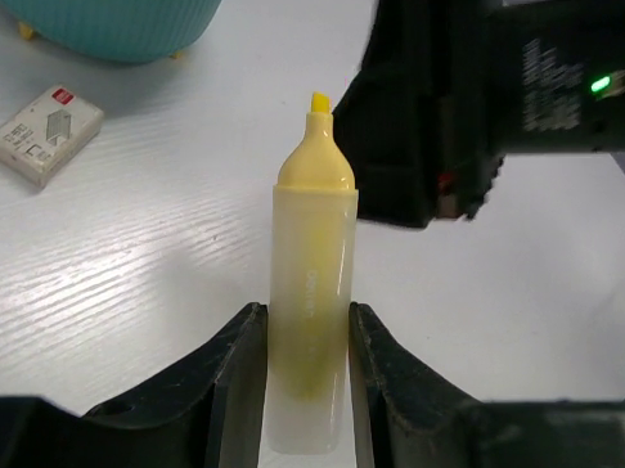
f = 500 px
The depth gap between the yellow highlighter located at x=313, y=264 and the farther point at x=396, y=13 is 4.1cm.
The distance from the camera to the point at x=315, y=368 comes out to 13.9cm.
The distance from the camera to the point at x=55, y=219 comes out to 26.4cm.
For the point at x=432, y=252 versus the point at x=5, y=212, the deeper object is the point at x=432, y=252.
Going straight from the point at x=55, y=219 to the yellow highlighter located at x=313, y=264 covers 18.6cm.
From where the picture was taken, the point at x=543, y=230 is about 47.5cm away.
